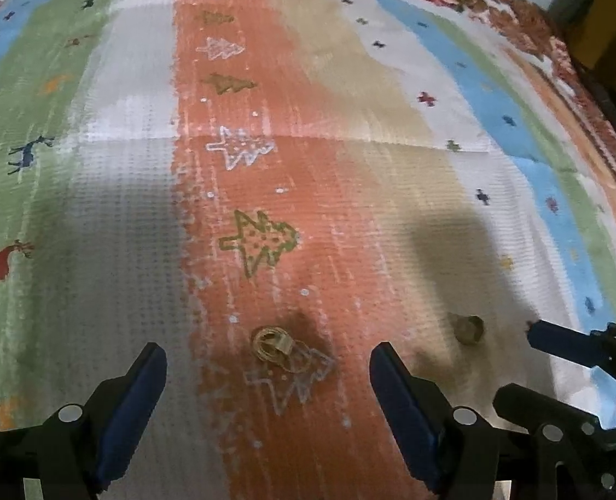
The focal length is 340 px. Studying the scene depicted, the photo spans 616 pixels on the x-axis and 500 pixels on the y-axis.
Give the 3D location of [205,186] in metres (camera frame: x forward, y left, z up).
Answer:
(0.182, 0.057, 0.036)

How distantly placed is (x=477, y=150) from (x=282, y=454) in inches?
11.86

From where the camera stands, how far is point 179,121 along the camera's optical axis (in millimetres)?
199

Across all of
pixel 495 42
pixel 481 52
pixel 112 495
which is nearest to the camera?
pixel 112 495

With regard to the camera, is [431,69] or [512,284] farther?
[431,69]

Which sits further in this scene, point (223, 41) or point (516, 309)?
point (223, 41)

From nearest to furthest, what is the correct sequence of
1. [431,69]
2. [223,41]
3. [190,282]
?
[190,282]
[223,41]
[431,69]

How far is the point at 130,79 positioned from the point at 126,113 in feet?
0.142

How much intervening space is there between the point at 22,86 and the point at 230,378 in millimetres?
282

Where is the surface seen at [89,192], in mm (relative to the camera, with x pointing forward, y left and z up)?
(158, 121, 34)

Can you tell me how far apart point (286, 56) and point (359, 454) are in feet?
1.010

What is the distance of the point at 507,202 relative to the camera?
0.865ft

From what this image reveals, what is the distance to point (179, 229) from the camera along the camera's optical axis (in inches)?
6.51

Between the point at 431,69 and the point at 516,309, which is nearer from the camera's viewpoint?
the point at 516,309

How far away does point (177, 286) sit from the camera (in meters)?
0.151

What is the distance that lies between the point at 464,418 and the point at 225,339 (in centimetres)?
10.8

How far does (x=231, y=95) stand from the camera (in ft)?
0.735

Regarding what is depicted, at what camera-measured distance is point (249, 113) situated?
0.220 meters

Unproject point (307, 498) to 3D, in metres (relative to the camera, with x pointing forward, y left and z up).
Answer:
(0.121, -0.003, -0.111)

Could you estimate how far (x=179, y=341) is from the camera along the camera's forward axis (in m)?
0.139

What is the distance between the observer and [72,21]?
0.230 m

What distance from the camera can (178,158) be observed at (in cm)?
18.6

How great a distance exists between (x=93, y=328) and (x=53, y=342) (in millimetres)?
22
